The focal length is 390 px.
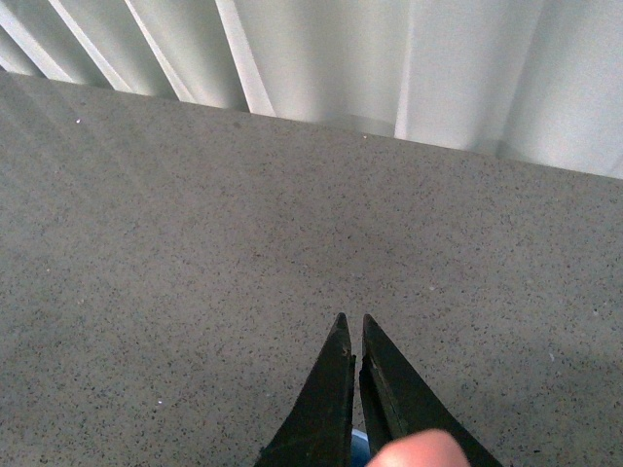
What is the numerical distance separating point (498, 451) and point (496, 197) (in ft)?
0.780

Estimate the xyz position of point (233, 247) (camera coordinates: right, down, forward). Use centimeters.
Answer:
(-8.5, 1.0, 41.5)

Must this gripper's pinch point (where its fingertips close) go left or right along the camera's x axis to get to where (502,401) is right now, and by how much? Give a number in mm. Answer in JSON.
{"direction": "right", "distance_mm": 139}

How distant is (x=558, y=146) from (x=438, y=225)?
147mm

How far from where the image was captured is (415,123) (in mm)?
432

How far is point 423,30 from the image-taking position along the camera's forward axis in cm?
33.5

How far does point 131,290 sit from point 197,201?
12.3cm

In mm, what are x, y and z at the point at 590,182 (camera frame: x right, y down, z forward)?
(283, -57, 390)

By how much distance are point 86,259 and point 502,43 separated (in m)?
0.478

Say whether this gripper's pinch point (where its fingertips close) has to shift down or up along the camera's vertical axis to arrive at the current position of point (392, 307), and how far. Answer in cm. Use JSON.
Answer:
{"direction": "down", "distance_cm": 4.0}

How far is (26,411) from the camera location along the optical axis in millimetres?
353

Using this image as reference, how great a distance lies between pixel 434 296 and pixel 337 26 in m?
0.295

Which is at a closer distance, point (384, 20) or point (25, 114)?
point (384, 20)

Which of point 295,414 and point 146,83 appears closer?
point 295,414

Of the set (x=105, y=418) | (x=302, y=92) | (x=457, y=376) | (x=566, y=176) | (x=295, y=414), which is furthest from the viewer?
(x=302, y=92)

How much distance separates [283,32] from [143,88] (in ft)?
0.935

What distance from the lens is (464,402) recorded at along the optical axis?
301 mm

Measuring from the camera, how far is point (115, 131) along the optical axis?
0.553m

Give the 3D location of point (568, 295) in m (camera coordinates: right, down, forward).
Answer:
(0.222, 0.049, 0.333)

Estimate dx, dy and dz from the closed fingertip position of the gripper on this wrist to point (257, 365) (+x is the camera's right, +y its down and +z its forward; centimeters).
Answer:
(-5.7, 9.0, 24.2)

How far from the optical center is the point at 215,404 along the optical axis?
33.0cm

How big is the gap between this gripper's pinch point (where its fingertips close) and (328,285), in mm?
275

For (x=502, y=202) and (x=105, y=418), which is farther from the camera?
(x=502, y=202)

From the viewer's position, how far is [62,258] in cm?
44.4

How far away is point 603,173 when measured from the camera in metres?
0.390

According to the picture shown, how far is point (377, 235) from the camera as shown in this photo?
15.58 inches

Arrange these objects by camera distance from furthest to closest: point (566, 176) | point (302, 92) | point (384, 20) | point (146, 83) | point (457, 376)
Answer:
point (146, 83) → point (302, 92) → point (566, 176) → point (384, 20) → point (457, 376)
